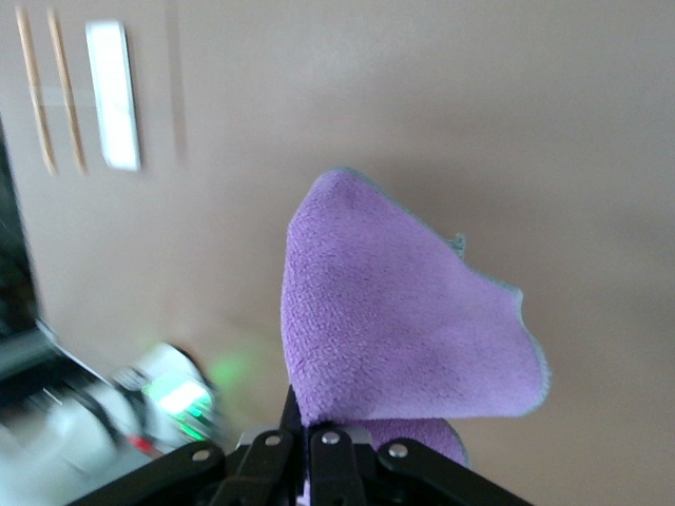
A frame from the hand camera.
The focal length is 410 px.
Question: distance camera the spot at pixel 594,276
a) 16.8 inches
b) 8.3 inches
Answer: a

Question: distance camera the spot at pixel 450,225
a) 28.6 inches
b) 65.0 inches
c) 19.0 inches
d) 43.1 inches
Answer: c

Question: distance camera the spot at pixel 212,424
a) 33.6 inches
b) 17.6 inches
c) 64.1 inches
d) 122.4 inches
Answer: a

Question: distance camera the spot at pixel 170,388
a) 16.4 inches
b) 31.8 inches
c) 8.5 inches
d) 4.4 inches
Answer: b

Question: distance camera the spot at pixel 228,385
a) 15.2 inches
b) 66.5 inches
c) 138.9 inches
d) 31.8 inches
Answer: d

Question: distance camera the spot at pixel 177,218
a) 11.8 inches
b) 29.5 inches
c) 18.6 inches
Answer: b

